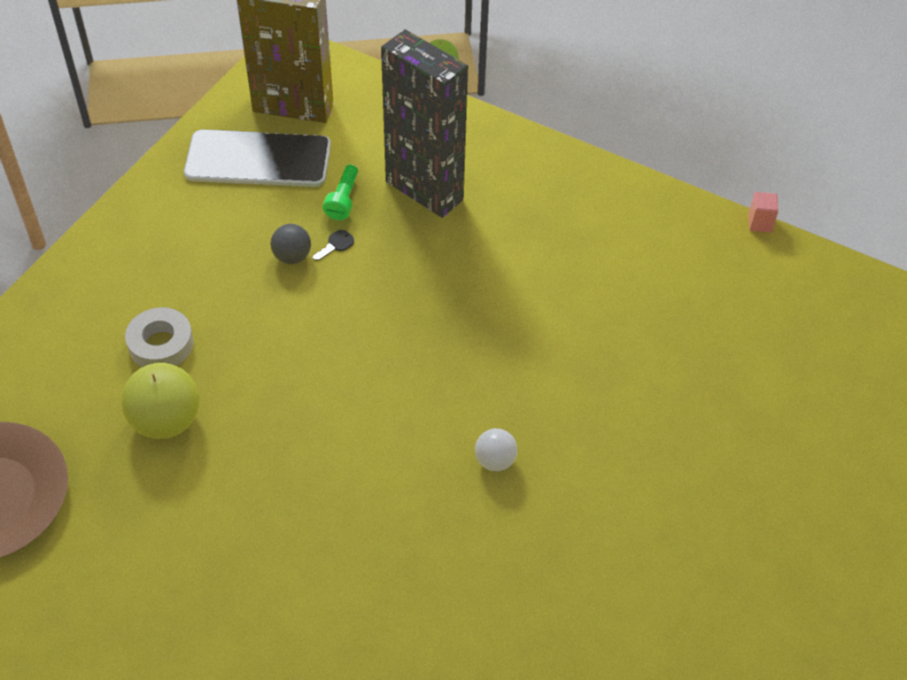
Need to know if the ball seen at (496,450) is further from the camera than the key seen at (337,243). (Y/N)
N
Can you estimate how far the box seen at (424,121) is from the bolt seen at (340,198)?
0.13 metres
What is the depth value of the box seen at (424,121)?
1.33 metres
